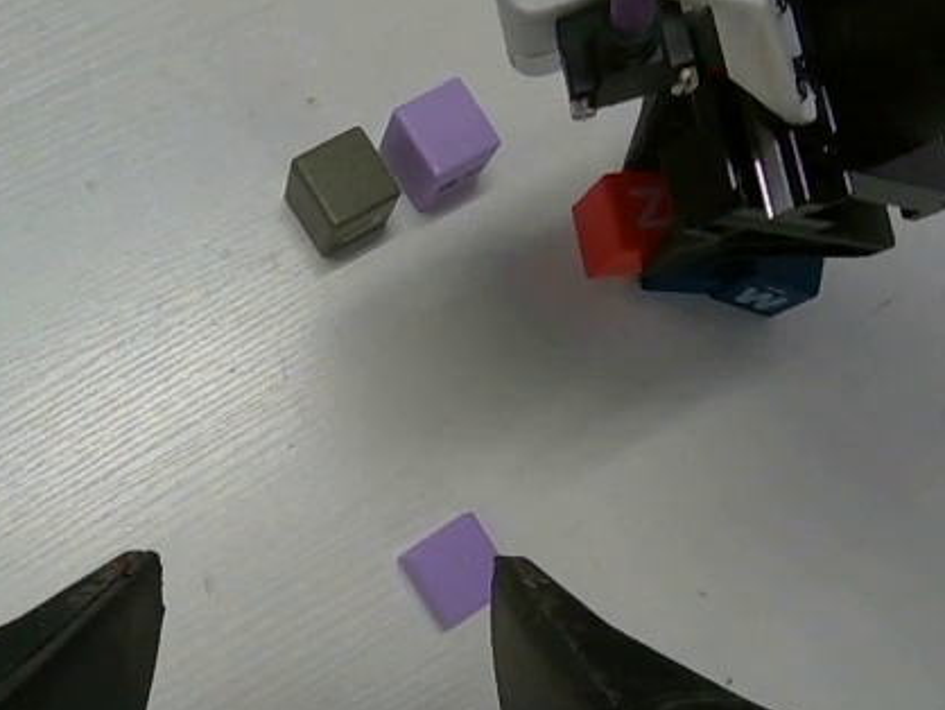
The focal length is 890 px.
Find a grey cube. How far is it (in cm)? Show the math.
Location: (342, 193)
Edges: (315, 148), (367, 236)
Size in the image = sqrt((367 - 315)^2 + (236 - 148)^2) = 102 px
Physical size ≈ 3.5 cm
Distance from the camera = focal length * physical size / size in the image = 890 * 3.5 / 102 = 30.5 cm
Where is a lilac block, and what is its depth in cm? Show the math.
Location: (439, 143)
Edges: (410, 103), (464, 183)
Size in the image = sqrt((464 - 410)^2 + (183 - 103)^2) = 97 px
Physical size ≈ 3.5 cm
Distance from the camera = focal length * physical size / size in the image = 890 * 3.5 / 97 = 32.1 cm
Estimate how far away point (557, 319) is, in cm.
34.6
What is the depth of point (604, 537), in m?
0.338
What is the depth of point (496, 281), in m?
0.344
